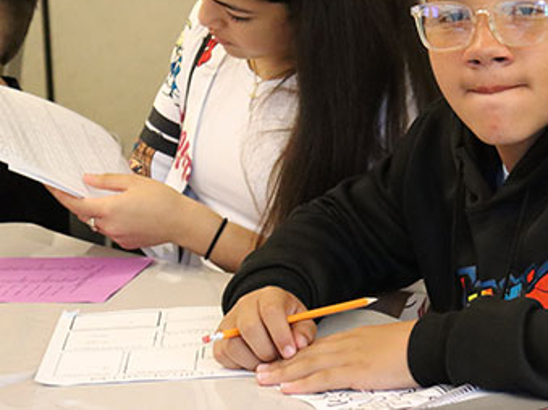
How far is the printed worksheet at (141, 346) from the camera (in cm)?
163.0
